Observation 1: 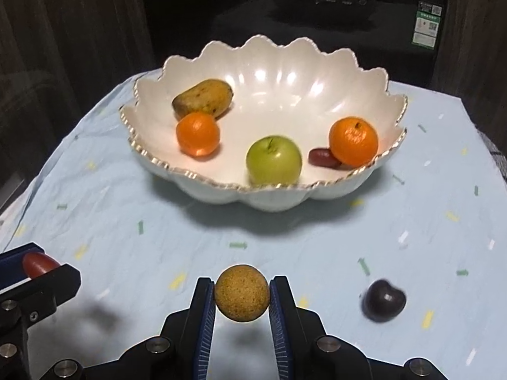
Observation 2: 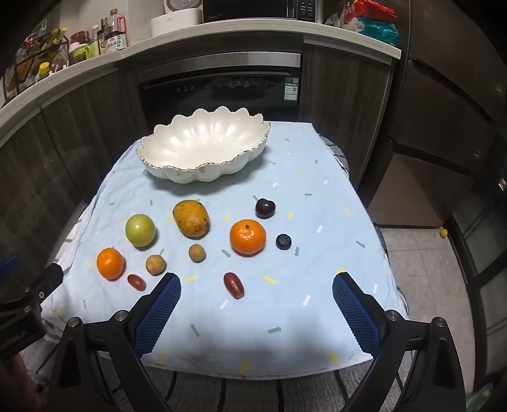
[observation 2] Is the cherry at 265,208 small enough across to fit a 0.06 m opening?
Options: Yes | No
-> Yes
